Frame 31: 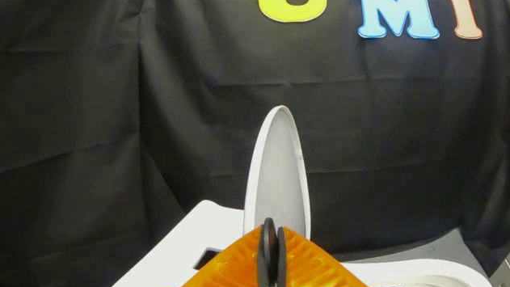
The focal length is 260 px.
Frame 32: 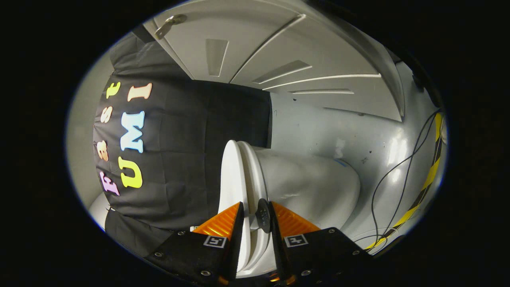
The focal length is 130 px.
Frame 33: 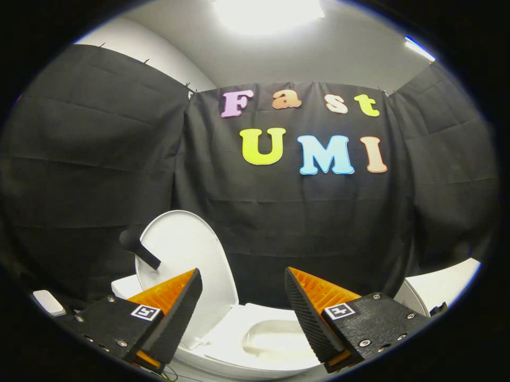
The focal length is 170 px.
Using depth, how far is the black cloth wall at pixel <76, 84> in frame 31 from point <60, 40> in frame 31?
7.8 in
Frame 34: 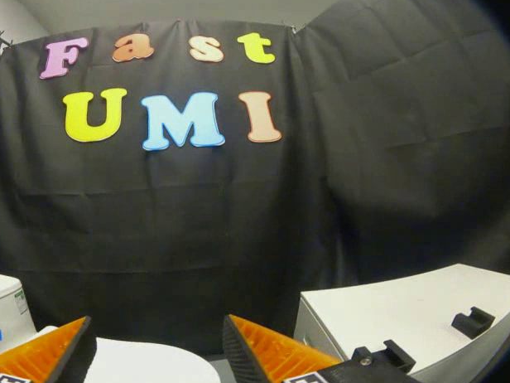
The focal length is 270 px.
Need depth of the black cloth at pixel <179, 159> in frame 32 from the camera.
34.1 in
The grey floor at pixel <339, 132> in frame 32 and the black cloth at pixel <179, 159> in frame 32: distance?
40.0 in
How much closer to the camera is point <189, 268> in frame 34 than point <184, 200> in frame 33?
6.4 in
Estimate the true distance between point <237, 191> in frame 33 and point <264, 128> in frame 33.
21.8 in
